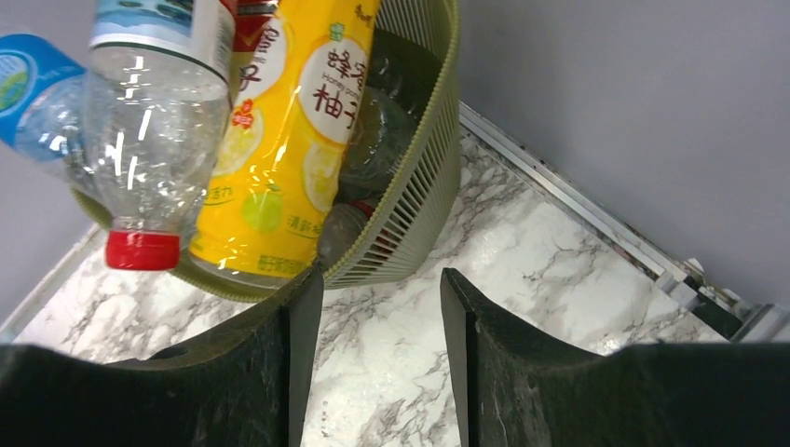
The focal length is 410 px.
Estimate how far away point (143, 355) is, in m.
0.575
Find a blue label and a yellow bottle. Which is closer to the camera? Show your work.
Blue label: at (34, 64), depth ≈ 22.6 cm
Yellow bottle: at (272, 186), depth ≈ 19.7 cm
Compare the depths: 19.7 < 22.6
Closer: yellow bottle
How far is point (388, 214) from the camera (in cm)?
23.1
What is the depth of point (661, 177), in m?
0.374
